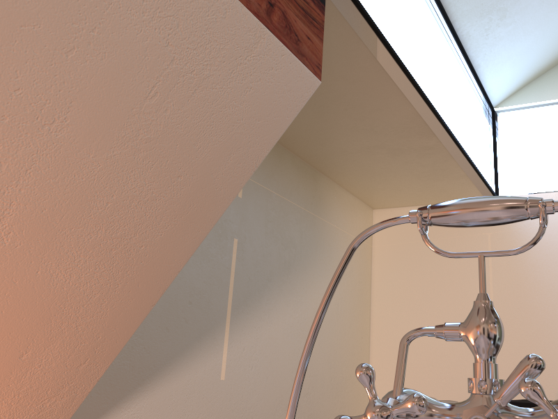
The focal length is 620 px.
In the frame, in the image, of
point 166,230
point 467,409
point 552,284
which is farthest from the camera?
point 552,284

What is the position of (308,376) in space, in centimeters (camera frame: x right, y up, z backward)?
(15, -84, -309)

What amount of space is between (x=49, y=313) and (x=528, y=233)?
2919 mm

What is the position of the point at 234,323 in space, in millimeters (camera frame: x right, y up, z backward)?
(-183, -469, -2553)

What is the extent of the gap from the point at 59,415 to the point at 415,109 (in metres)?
1.75

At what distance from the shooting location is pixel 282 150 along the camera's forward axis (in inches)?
120

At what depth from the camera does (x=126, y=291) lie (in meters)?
1.52

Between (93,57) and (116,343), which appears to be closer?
(93,57)

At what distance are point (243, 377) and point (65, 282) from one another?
1368 millimetres

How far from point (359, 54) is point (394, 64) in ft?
0.47

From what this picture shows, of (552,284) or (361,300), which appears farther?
(361,300)

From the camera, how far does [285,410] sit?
2.87 metres

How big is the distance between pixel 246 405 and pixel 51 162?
1.71 meters

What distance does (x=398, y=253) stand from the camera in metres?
3.90

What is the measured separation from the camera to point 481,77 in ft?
11.6

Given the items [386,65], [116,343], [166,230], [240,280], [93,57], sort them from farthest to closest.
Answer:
[240,280]
[386,65]
[116,343]
[166,230]
[93,57]

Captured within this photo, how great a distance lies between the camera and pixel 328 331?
131 inches

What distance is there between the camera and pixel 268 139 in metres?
1.57

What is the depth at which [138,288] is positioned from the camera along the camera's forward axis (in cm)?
154

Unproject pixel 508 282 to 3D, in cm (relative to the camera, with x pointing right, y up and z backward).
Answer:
(133, -42, -352)

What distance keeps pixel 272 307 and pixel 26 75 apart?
1.94 m

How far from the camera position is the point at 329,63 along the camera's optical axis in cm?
224

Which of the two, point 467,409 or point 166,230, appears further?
point 166,230
